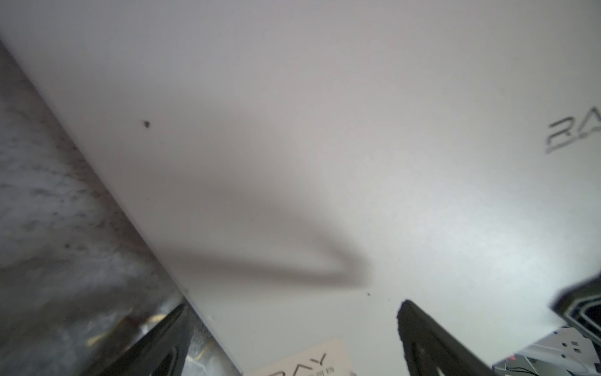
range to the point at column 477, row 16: 8 cm.
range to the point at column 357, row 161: 9 cm.
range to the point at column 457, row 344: 7 cm.
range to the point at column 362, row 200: 10 cm.
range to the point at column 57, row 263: 7 cm.
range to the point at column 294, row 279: 11 cm.
